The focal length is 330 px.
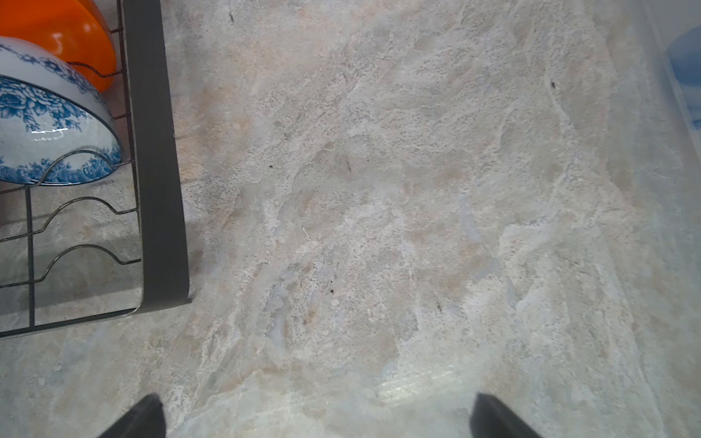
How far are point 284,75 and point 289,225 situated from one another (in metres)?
0.120

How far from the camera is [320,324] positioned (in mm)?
243

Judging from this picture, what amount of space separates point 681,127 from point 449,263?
20.2 cm

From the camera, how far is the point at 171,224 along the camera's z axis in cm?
21.4

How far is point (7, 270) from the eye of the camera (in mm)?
249

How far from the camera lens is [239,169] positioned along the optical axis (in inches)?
10.30

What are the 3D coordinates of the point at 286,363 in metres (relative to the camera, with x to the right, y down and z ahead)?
(-0.049, 0.102, 0.239)

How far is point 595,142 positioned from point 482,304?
14.5 cm

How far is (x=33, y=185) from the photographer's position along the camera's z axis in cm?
24.1

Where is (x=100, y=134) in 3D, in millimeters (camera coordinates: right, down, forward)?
(-199, -63, 243)

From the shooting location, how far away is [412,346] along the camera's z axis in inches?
9.50

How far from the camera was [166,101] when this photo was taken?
24.0cm

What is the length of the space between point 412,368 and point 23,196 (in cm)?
34.9

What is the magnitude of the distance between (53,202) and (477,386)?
1.205 ft

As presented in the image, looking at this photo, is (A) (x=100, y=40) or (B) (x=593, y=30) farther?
(B) (x=593, y=30)

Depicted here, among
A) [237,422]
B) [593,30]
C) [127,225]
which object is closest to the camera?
[237,422]

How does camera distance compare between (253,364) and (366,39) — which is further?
(366,39)

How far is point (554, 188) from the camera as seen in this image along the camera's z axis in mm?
259

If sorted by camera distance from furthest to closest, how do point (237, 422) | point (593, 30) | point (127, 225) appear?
point (593, 30), point (127, 225), point (237, 422)

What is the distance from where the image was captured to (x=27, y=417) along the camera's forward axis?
0.232 meters

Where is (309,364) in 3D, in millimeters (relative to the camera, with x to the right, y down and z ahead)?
(-32, 101, 239)

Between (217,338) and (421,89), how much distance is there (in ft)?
0.805
